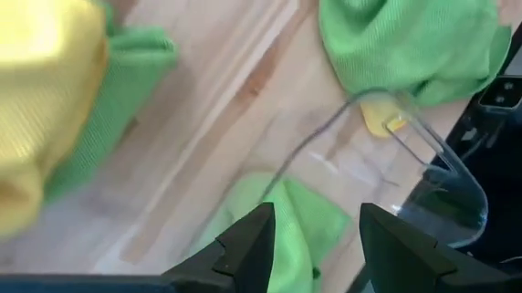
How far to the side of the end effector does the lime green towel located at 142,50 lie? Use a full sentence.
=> Centering the tool tip on the lime green towel located at 142,50 calls for a sideways translation of 11.0 cm to the left.
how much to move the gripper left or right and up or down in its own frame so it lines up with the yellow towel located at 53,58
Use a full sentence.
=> The in-plane displacement from the gripper axis to the yellow towel located at 53,58 amounts to 11.2 cm to the left and 5.6 cm up.
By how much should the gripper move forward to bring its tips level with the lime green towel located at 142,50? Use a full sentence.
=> The gripper's remaining advance to be level with the lime green towel located at 142,50 is 11.0 cm.
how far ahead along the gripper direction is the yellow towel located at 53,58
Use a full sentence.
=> The forward offset of the yellow towel located at 53,58 from the gripper's fingertips along the gripper's pointing direction is 3.4 cm.
